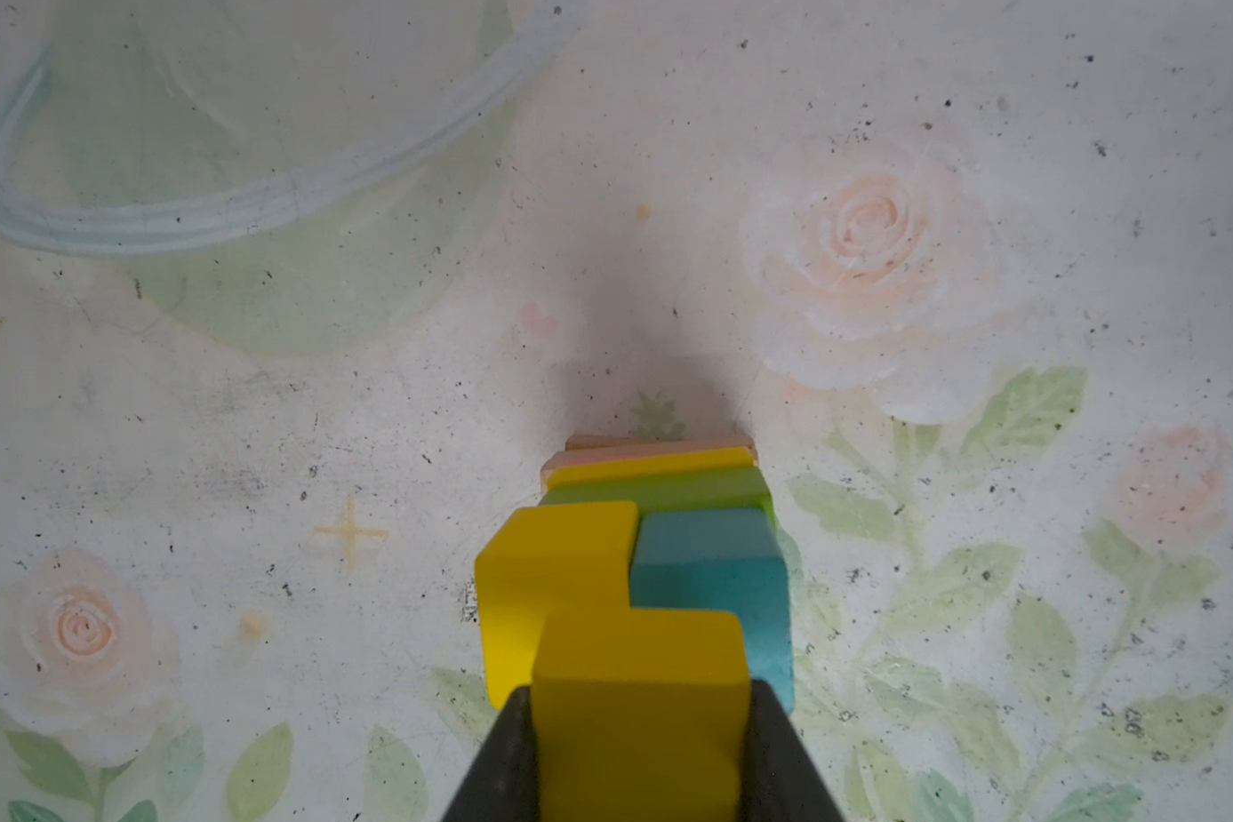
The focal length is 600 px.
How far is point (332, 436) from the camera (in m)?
0.256
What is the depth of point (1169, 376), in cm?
22.9
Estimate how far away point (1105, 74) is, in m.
0.220
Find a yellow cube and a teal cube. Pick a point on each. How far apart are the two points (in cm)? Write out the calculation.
Yellow cube: at (641, 683), depth ≈ 8.0 cm
Teal cube: at (706, 558), depth ≈ 11.4 cm
Offset in the image plane ≈ 1.4 cm
Depth offset = 11.4 - 8.0 = 3.4 cm
Straight-line distance = √(offset in the image plane² + depth offset²) = √(1.4² + 3.4²) = 3.7 cm
